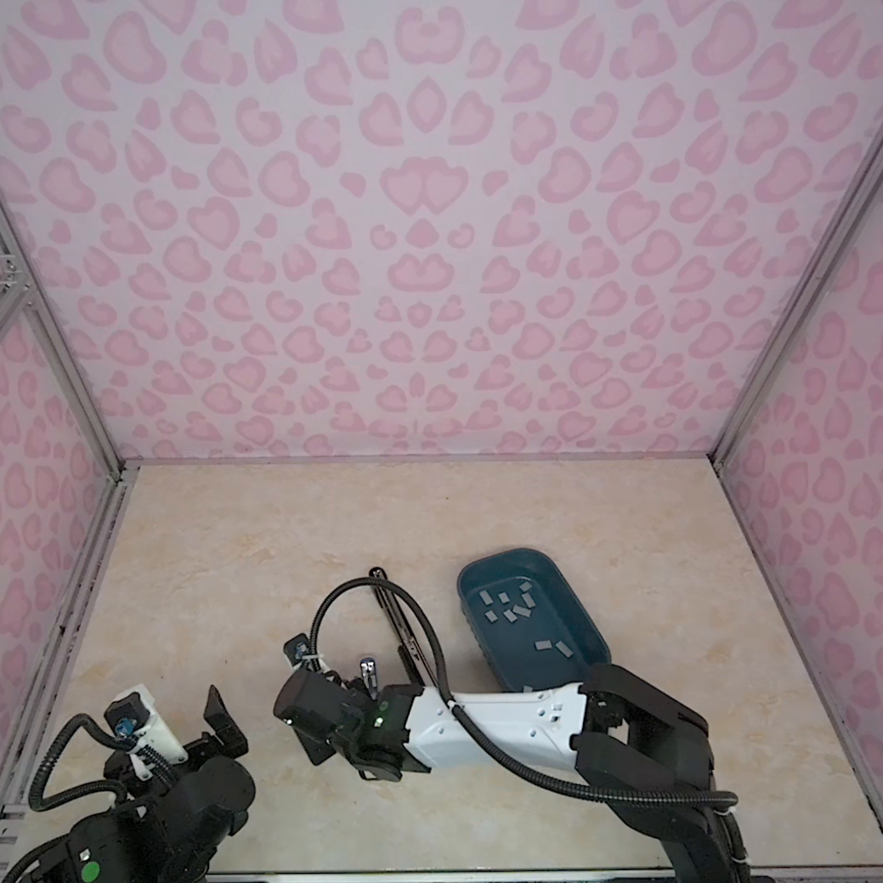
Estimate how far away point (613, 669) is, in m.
0.514
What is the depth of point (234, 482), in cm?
121.7
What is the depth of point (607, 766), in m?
0.464
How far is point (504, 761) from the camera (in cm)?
50.6
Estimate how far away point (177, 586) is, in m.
1.053
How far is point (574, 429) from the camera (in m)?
1.219
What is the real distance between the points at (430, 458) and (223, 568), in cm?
44.6
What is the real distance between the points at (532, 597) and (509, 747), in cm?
51.3
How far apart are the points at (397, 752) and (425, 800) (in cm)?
27.7
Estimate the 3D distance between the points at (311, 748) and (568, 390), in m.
0.767
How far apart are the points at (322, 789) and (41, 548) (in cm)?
60.6
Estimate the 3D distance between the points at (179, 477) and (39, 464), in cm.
25.0
